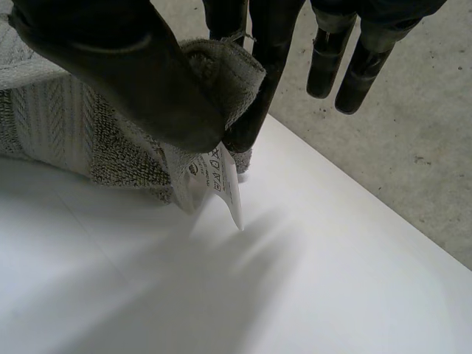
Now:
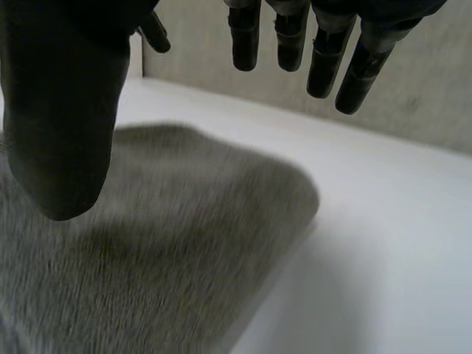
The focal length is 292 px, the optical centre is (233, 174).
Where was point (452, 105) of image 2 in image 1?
[410, 74]
